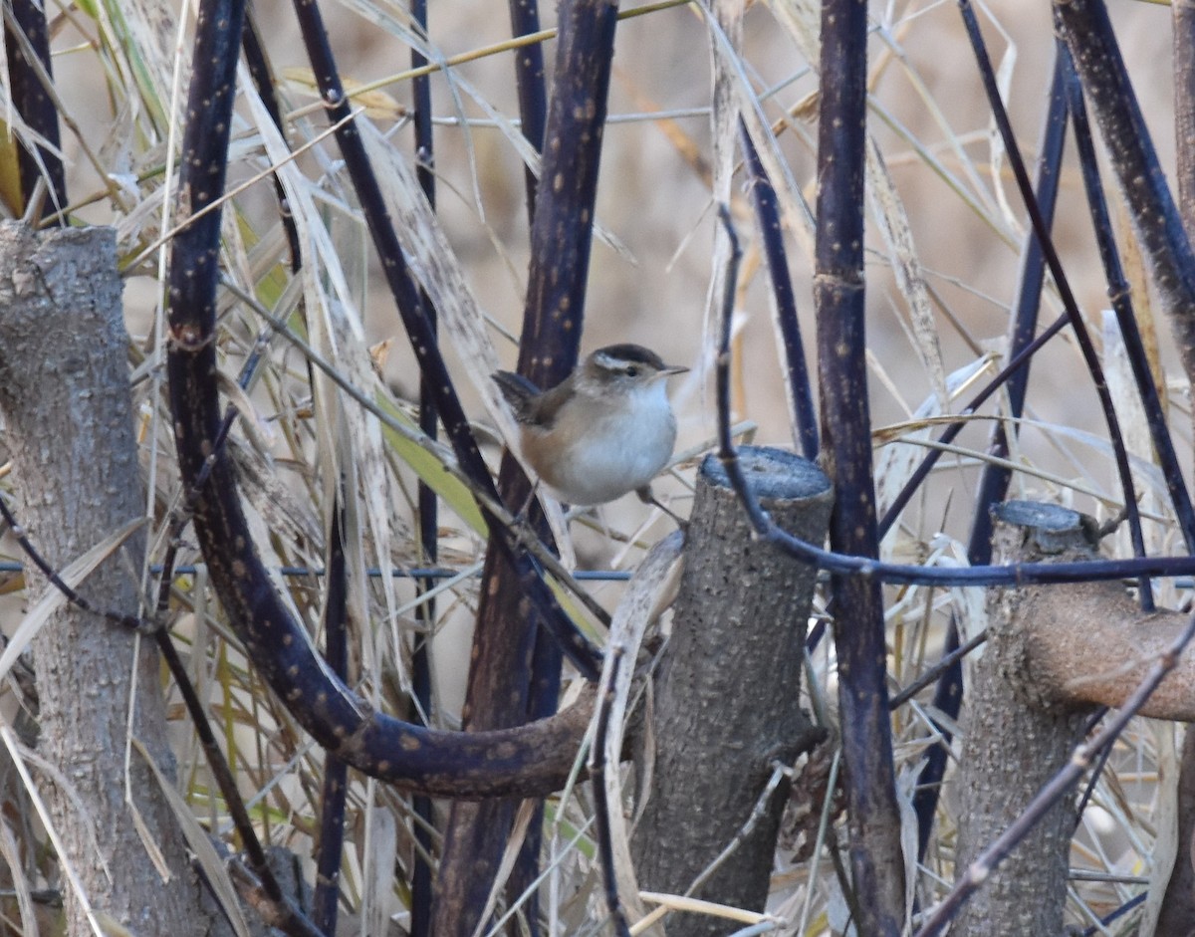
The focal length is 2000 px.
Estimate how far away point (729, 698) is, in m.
0.634
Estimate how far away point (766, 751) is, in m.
0.640
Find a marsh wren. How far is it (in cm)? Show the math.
Pixel: (597, 425)
Endpoints: (522, 449), (687, 368)
Size in the image = sqrt((687 - 522)^2 + (449 - 368)^2) = 184 px
True size: about 7.5 cm
Depth = focal length * true size / size in the image = 2000 * 7.5 / 184 = 81.5 cm
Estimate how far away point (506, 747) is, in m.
0.653
